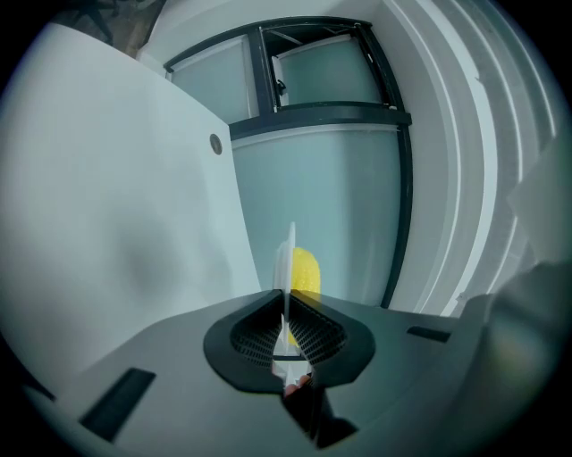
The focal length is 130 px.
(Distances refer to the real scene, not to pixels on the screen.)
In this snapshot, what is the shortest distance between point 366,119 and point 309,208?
606 mm

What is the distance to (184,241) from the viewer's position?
203mm

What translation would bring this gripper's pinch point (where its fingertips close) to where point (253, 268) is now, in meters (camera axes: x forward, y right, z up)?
(0.394, -0.136, -0.107)

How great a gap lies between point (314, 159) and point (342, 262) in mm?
708

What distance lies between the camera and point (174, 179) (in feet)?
0.607

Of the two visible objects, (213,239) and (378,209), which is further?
(378,209)

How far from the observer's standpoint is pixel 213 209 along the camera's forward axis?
296 mm

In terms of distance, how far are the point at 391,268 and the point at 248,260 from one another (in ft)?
3.543

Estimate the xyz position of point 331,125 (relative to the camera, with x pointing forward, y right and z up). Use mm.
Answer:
(620, 248, 564)

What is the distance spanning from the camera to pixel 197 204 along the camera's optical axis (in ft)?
0.804

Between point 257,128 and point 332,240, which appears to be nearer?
point 257,128

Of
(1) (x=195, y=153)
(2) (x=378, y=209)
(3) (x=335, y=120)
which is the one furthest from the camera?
(2) (x=378, y=209)

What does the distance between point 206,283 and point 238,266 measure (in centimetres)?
14.7

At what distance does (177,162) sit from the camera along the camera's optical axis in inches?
7.44

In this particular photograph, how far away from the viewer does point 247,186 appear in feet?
2.557

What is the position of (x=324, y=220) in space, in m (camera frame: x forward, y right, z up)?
(0.810, 0.238, 0.044)

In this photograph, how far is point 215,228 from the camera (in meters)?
0.301

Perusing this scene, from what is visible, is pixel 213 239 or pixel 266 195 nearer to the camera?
pixel 213 239

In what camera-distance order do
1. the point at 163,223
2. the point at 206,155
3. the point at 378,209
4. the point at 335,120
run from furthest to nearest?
the point at 378,209
the point at 335,120
the point at 206,155
the point at 163,223

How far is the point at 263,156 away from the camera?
71.9cm

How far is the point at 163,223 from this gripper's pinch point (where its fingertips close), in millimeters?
209

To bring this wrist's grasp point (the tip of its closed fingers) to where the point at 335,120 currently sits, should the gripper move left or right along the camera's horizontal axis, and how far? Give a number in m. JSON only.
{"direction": "right", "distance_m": 0.252}

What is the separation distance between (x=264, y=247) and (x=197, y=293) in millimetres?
689

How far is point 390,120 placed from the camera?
0.525 m

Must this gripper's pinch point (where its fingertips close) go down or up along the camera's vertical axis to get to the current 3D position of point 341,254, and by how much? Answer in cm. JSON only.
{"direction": "down", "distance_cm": 13.7}

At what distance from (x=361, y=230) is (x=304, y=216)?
15.41 inches

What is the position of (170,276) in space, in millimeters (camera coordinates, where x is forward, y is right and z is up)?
(161, -177, -75)
